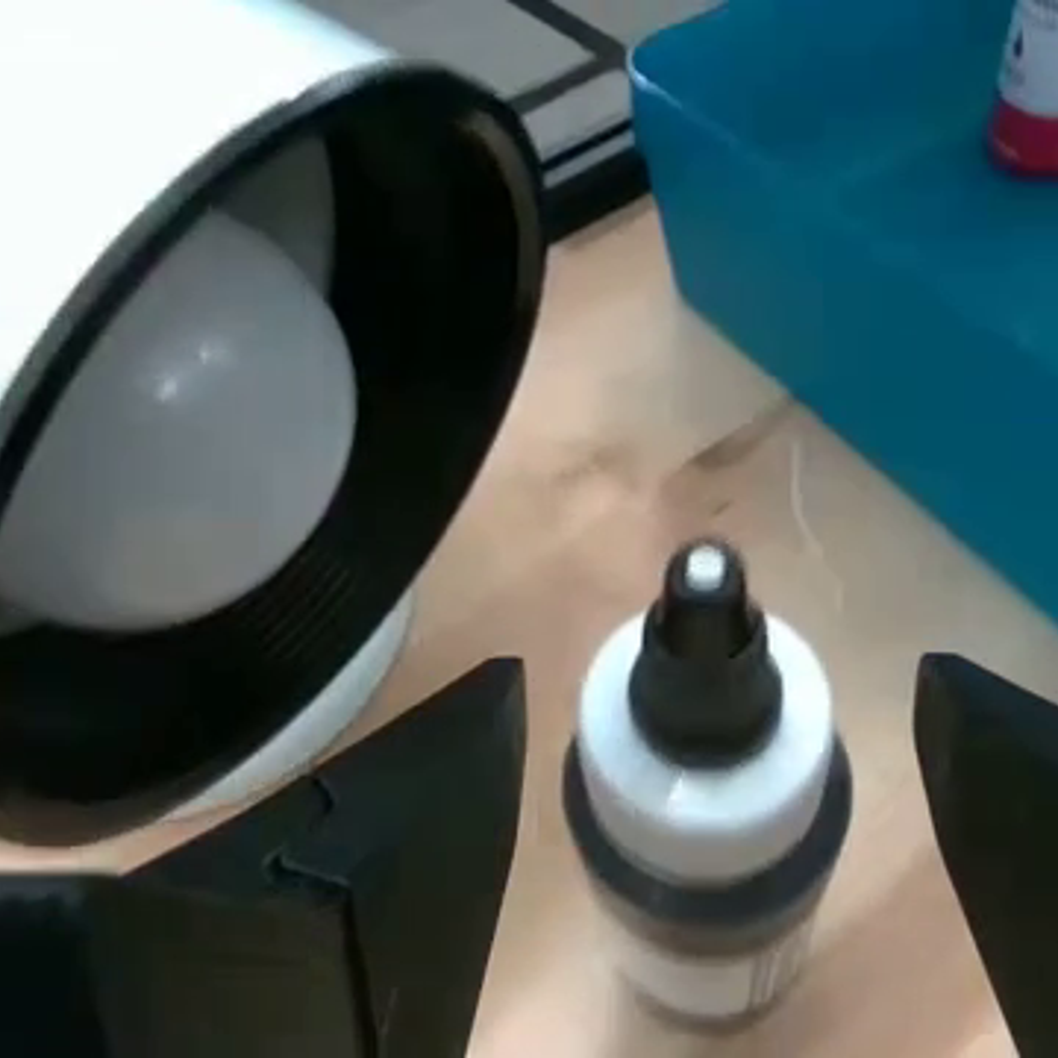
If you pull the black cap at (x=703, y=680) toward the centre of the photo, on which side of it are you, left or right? left
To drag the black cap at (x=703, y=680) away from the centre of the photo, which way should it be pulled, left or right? right
